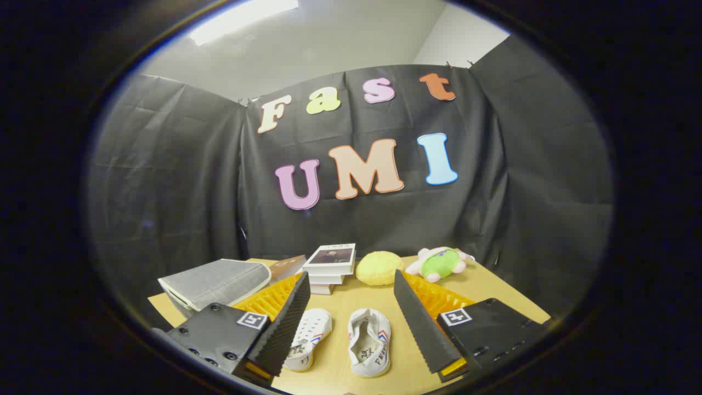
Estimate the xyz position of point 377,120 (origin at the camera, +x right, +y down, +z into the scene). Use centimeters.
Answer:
(13.4, -60.1, 101.1)

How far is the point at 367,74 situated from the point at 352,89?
21.8cm

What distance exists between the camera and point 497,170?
2.472 feet

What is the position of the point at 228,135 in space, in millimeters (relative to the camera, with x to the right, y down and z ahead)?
(-1036, -651, 1097)

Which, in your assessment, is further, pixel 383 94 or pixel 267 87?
pixel 267 87

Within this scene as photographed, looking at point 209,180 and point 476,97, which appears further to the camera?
point 209,180

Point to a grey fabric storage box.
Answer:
[216,282]

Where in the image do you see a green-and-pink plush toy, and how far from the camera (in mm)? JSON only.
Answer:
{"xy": [440, 261], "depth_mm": 480}

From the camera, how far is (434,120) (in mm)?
924

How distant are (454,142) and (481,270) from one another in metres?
0.807

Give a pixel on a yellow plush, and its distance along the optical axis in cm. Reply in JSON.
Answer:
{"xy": [378, 267], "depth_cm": 55.6}

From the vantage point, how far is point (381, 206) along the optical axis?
1.010m

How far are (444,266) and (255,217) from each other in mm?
1198

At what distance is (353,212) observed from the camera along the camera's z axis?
1047 millimetres

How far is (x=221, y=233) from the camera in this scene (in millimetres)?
987

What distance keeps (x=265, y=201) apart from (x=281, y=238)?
0.321 metres

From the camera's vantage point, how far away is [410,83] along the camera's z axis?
945 millimetres

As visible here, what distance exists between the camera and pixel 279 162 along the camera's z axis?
1155mm

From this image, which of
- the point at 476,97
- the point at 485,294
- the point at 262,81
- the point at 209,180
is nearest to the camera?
the point at 485,294

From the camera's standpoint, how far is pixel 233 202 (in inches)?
43.96
